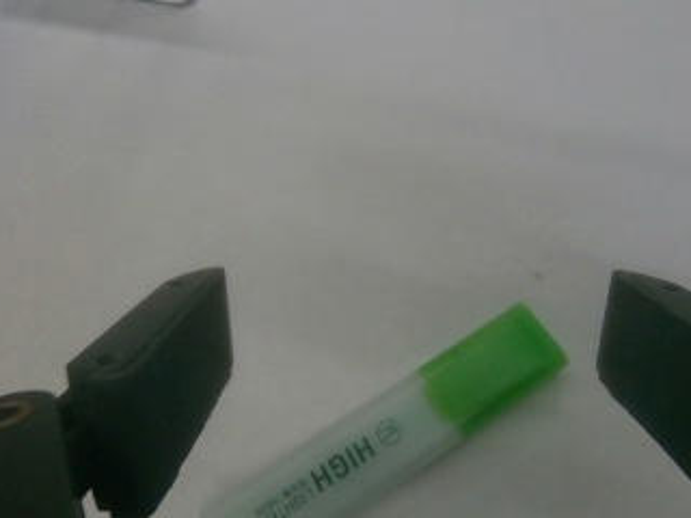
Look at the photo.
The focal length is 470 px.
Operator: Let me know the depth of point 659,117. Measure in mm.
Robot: 177 mm
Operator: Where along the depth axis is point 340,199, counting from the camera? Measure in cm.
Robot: 18.4 cm
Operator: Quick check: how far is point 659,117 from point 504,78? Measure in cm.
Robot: 6.2 cm
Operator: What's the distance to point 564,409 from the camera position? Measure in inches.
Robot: 5.6 in
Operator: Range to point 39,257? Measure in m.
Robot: 0.194 m
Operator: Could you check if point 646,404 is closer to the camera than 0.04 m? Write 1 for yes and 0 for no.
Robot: 0
